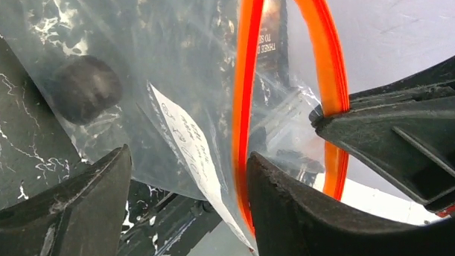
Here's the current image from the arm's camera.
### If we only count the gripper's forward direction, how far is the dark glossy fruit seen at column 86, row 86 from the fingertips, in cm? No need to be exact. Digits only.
15

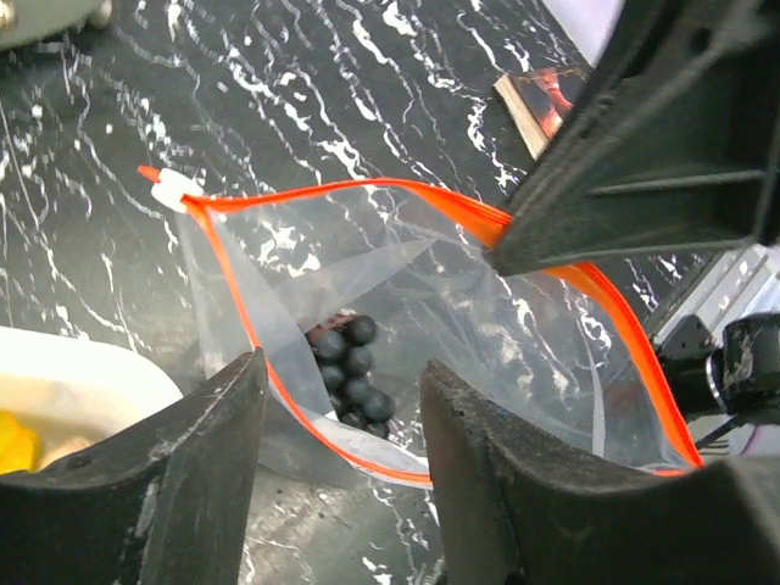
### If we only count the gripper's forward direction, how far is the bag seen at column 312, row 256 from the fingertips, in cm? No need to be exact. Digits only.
22

